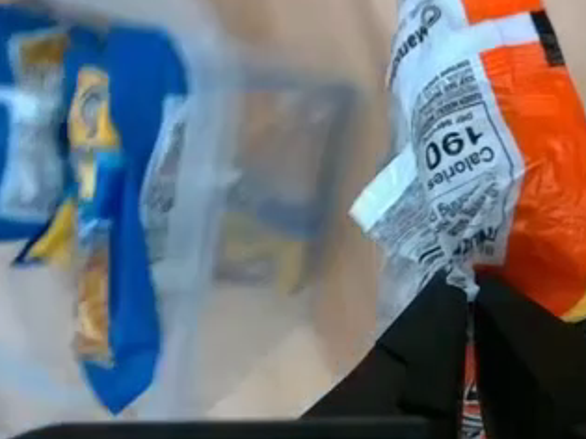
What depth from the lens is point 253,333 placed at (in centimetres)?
36.6

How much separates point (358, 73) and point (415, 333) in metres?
0.243

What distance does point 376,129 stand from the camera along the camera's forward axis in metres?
0.303

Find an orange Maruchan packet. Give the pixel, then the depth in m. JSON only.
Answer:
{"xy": [512, 134], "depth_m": 0.100}

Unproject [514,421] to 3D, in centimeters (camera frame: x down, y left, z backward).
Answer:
(2.6, -2.8, -7.4)

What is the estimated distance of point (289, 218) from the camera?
33.1cm

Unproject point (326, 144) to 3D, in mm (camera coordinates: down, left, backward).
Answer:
(-39, -18, -315)

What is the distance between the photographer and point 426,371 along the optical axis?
67 mm

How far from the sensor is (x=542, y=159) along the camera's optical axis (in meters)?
0.098

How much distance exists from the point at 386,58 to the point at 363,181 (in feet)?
0.208

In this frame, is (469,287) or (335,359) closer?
(469,287)

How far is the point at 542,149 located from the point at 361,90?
21.2cm

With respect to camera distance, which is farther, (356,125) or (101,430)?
(356,125)

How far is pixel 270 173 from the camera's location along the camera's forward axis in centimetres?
32.2

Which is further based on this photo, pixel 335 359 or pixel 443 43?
pixel 335 359

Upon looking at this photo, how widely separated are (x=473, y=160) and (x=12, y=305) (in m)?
0.424

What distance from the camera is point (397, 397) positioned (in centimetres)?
6.2

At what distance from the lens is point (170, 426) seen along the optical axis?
0.038 meters
